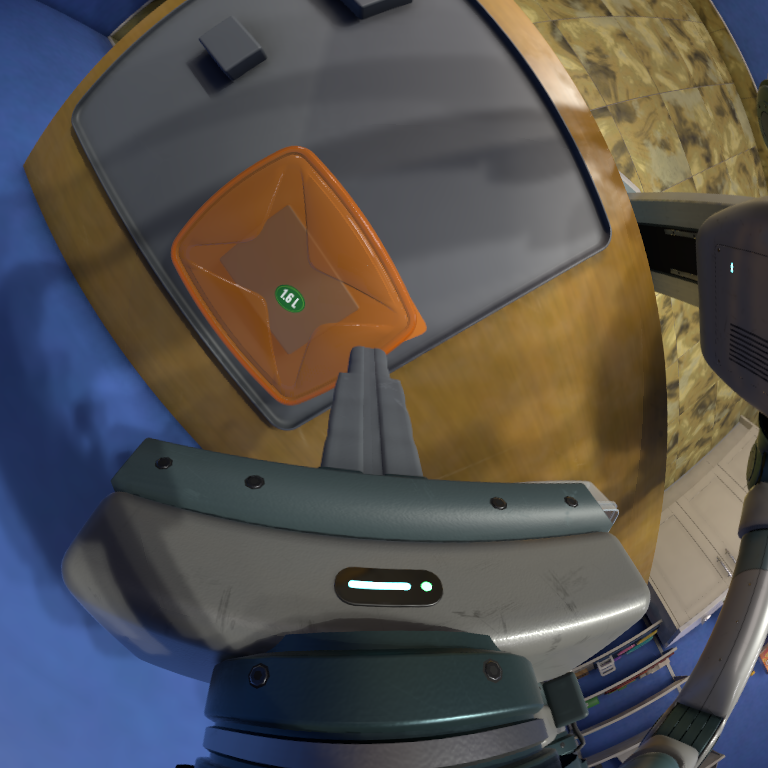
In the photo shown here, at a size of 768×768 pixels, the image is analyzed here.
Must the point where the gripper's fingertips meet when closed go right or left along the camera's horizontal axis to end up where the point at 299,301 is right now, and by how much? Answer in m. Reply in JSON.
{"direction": "left", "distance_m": 0.057}

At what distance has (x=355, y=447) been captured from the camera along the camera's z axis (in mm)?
105

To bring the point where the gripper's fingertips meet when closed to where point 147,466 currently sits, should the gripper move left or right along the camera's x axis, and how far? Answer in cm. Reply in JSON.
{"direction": "left", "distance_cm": 4.5}

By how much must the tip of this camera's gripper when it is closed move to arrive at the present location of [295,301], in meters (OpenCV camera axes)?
(-0.060, -0.055, 0.046)

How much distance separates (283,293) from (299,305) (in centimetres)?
1.7

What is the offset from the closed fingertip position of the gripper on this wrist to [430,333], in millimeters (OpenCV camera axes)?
(54, -34, 91)

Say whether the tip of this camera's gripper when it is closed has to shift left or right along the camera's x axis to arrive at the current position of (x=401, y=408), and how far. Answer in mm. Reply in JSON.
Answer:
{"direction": "right", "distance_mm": 18}

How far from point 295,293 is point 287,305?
0.040ft

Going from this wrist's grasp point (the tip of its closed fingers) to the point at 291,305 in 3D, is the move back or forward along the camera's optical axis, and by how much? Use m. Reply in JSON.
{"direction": "forward", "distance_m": 0.048}

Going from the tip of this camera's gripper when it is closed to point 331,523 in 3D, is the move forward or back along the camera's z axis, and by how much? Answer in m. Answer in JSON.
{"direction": "back", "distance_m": 0.145}

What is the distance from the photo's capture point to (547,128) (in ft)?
0.70

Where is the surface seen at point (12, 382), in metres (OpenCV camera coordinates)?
(-0.306, -0.001, 0.146)

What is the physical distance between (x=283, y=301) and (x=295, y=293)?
1.2cm

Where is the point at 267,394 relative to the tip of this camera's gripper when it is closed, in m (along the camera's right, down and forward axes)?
(-0.105, 0.022, 0.108)

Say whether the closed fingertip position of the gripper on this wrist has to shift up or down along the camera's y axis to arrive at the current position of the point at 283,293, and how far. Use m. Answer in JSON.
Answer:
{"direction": "up", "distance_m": 0.061}

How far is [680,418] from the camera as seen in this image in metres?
1.35

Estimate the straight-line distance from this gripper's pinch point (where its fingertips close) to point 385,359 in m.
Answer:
0.02

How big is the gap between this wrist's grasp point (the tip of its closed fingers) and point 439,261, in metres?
0.13

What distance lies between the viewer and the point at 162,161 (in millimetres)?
208

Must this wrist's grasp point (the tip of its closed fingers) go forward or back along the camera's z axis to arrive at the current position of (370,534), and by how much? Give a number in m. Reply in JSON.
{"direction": "back", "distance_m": 0.145}
